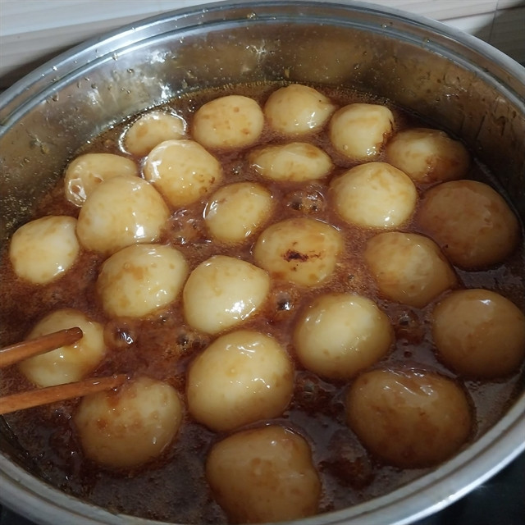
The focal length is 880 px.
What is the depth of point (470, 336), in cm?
38.4
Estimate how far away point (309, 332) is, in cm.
39.9
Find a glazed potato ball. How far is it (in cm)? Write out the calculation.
Position in the image: (409, 417)
Edge pixels: (345, 402), (470, 430)
Span in the image = √((470 - 345)² + (430 - 402)²) = 128 px
True span ≈ 5.3 cm
Distance from the camera = focal length × true span / span in the image = 880 × 5.3 / 128 = 36.4 cm
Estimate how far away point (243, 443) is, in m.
0.363
